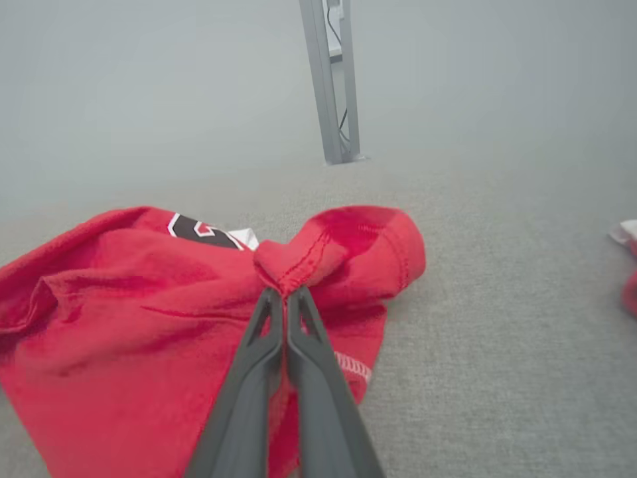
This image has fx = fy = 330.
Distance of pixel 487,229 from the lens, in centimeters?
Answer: about 24.1 centimeters
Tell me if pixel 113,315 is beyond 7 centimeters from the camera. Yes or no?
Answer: yes
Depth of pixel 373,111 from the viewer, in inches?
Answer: about 25.3 inches
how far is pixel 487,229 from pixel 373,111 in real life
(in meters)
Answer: about 0.463 meters
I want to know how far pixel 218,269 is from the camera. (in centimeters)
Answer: about 17.2 centimeters
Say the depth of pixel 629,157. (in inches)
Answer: about 11.9 inches
